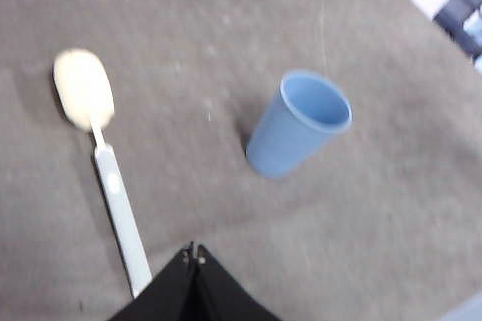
(1) Would the cup at pixel (281, 133) be narrow enough for fingers opened to 10 centimetres?
Solution: Yep
(2) Which horizontal direction in the frame leads the cup at pixel (281, 133) to the handle at pixel (122, 218)?
Solution: Left
(3) In the image, going from the cup at pixel (281, 133) to the handle at pixel (122, 218), is the direction up or down?
Solution: Down
